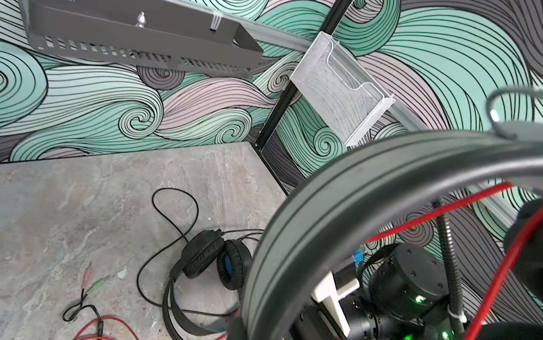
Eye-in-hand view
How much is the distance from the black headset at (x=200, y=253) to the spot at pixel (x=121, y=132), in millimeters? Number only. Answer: 392
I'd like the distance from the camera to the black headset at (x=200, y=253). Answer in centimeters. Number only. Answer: 55.4
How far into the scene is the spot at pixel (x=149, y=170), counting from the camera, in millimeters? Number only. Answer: 733
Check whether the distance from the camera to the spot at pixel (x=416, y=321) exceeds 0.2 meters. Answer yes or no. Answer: yes
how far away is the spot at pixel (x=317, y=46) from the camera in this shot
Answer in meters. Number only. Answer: 0.789
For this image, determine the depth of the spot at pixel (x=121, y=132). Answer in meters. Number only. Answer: 0.710
